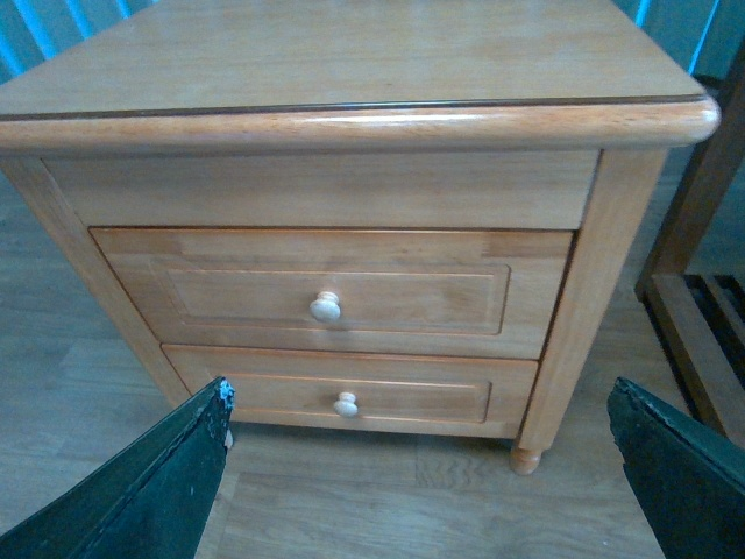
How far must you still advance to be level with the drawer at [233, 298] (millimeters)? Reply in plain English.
Approx. 269 millimeters.

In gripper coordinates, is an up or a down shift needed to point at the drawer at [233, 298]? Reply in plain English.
For pointing at the drawer at [233, 298], the required vertical shift in the gripper's frame is down.

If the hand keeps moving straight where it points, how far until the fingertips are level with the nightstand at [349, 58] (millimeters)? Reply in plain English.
291 millimeters along the approach axis.

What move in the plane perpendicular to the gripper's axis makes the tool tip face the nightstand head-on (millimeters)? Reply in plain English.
Needs 26 millimeters to the left and 45 millimeters up to point at the nightstand.

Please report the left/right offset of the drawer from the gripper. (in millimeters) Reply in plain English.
I'd say 131 millimeters to the left.

